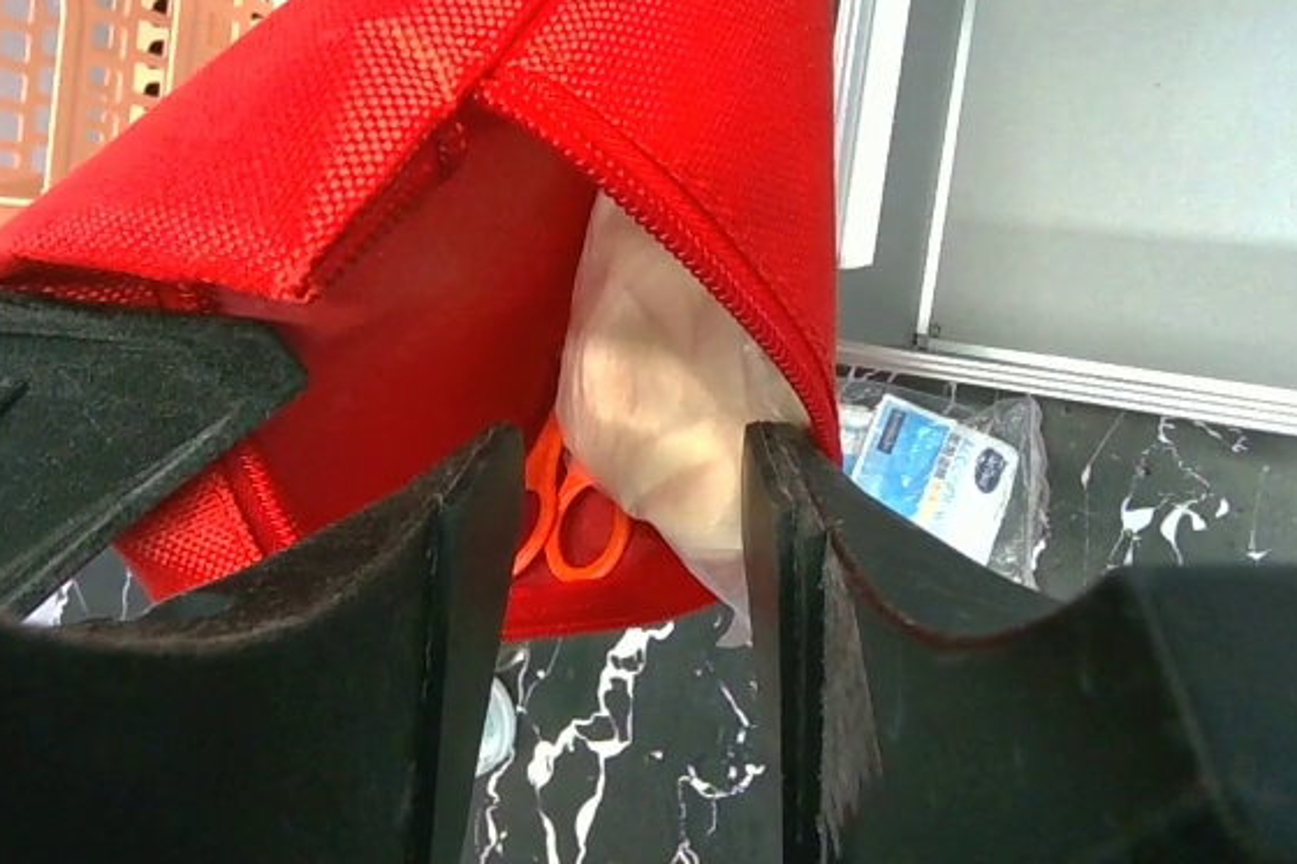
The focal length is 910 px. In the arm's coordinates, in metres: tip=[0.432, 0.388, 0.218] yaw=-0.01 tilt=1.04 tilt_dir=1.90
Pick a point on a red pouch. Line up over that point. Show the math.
Red pouch: pixel (598, 12)
Going straight down, the gripper lands at: (635, 437)
Offset right in the picture ~ 0.019 m, after correcting for the viewing angle (in raw pixels, the point is left of the landing spot)
Offset up in the picture ~ 0.052 m
Picture right, in the arm's axes = (cos(yaw), sin(yaw)) = (cos(-0.01), sin(-0.01)) = (1.000, -0.010)
Picture up, in the arm's axes = (-sin(yaw), cos(yaw)) = (0.010, 1.000)
Move = offset right * picture right + offset up * picture up = 0.019 * (1.000, -0.010) + 0.052 * (0.010, 1.000) = (0.020, 0.052) m
Target = tip + move = (0.432, 0.388) + (0.020, 0.052) = (0.452, 0.440) m
Length of the move = sqrt(0.020**2 + 0.052**2) = 0.056 m
Lined up before moving (within 0.02 m)? 0.056 >= 0.02, so no
